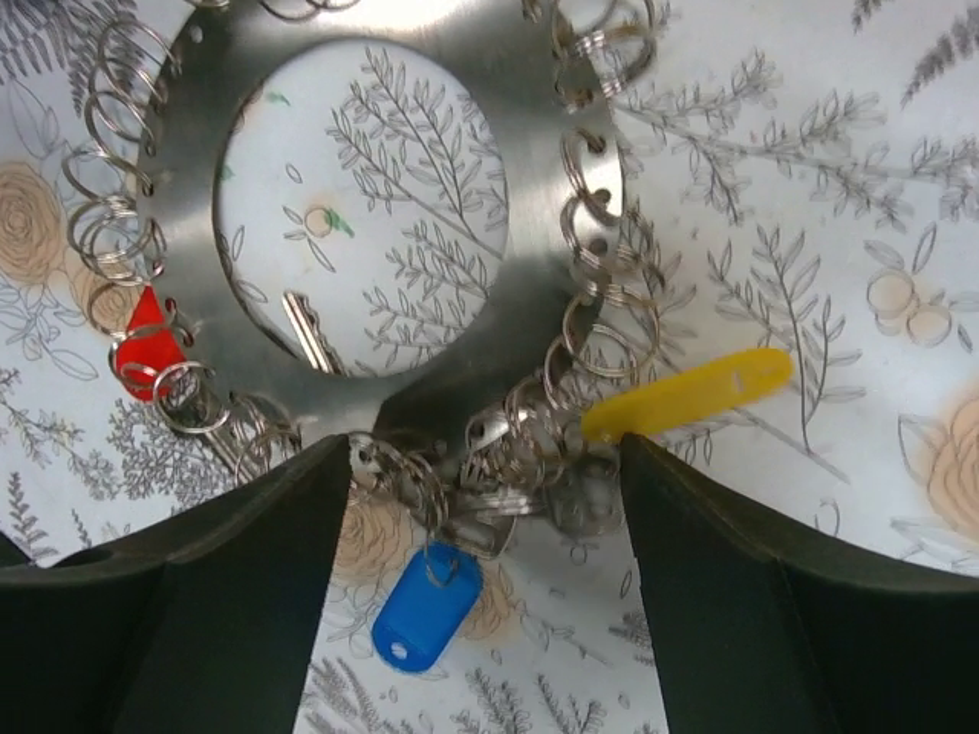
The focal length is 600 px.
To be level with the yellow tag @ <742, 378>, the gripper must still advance 8 millimeters.
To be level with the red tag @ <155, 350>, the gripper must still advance 45 millimeters.
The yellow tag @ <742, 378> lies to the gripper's right.
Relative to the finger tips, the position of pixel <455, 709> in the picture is lower.
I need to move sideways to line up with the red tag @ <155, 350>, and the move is 105 millimeters to the left.
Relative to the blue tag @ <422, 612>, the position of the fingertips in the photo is higher.
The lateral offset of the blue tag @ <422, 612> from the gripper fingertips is 17 millimeters to the left.
